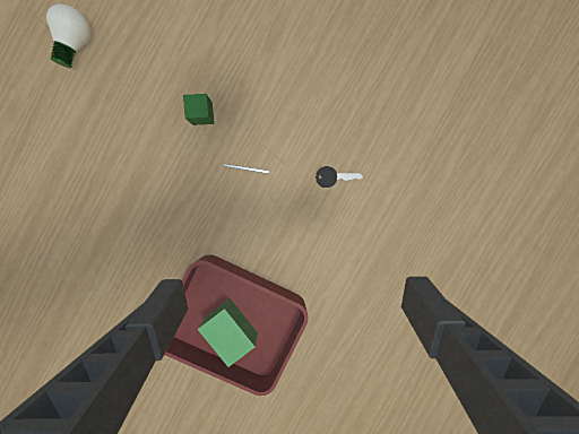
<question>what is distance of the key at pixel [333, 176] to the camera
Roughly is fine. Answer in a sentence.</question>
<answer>In camera coordinates, the key at pixel [333, 176] has a depth of 28 centimeters.</answer>
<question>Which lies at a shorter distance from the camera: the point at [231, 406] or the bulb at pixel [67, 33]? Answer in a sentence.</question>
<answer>Of the bulb at pixel [67, 33] and the point at [231, 406], the one nearer the lens is the bulb at pixel [67, 33].</answer>
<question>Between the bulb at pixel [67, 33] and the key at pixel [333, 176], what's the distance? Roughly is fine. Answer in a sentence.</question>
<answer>The distance of the bulb at pixel [67, 33] from the key at pixel [333, 176] is about 29 centimeters.</answer>
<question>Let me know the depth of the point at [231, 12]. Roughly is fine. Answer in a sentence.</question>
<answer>The distance from the camera to the point at [231, 12] is 27 centimeters.</answer>
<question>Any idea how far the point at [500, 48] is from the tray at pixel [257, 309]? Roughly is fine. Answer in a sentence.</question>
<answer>distance from the point at [500, 48] to the tray at pixel [257, 309] is roughly 39 centimeters</answer>
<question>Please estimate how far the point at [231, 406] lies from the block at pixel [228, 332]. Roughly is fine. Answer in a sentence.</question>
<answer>The segment joining the point at [231, 406] and the block at pixel [228, 332] has a length of 11 centimeters.</answer>
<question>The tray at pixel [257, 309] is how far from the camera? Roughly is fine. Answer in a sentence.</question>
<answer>The distance from the camera to the tray at pixel [257, 309] comes out to 29 centimeters.</answer>
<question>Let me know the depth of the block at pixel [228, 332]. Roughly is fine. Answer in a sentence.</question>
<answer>The distance from the camera to the block at pixel [228, 332] comes out to 26 centimeters.</answer>
